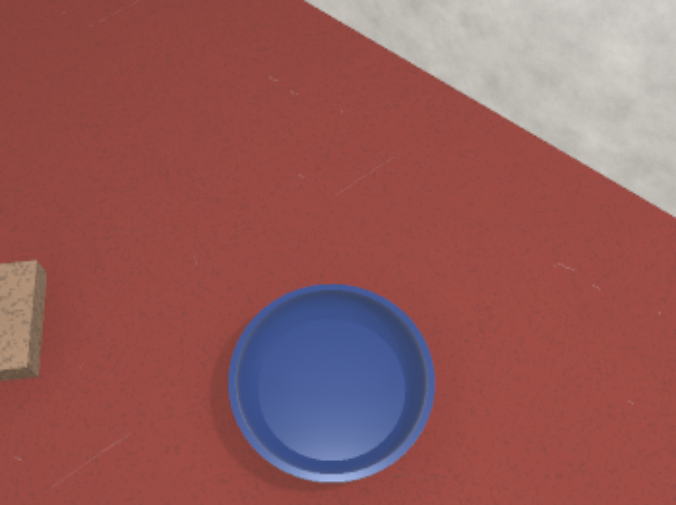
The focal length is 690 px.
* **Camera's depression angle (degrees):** 61°
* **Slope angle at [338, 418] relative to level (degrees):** 0°
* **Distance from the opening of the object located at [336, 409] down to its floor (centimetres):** 2.2cm
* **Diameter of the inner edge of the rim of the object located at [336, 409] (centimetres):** 13.0cm
